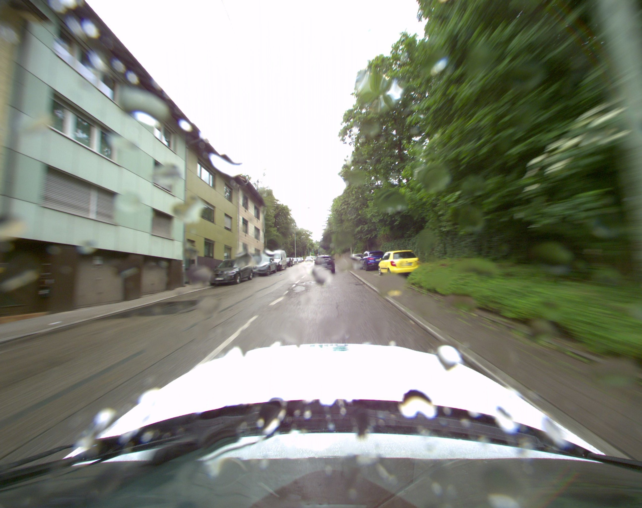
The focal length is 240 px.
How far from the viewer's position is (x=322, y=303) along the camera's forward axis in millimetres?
7395

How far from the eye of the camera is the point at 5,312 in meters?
6.83

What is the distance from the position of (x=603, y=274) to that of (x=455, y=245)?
8.49m

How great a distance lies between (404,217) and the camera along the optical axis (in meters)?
18.3

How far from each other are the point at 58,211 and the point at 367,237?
2986cm

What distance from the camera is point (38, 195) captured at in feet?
24.3

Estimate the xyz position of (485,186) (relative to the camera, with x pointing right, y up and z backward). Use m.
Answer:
(3.39, 1.38, -5.10)

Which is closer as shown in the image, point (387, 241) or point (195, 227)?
point (195, 227)

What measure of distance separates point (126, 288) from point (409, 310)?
39.1ft

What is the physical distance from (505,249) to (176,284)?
16152mm

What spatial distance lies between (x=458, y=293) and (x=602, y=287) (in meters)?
2.60

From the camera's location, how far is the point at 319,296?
29.3ft

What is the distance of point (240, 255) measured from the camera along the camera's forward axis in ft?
80.2

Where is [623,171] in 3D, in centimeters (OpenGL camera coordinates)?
(348, 93, -281)

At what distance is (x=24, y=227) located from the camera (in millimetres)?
7027

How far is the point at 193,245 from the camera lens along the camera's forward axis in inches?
630

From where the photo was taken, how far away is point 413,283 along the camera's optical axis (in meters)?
9.37

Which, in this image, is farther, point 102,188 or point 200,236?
point 200,236

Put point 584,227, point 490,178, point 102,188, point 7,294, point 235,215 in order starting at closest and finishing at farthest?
point 584,227, point 490,178, point 7,294, point 102,188, point 235,215

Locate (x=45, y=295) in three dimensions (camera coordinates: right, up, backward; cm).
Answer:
(-903, -137, -775)

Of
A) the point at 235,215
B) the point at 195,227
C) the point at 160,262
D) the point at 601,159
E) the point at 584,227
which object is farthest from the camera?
the point at 235,215

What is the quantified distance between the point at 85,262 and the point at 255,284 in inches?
283

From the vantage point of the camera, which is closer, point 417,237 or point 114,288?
point 114,288
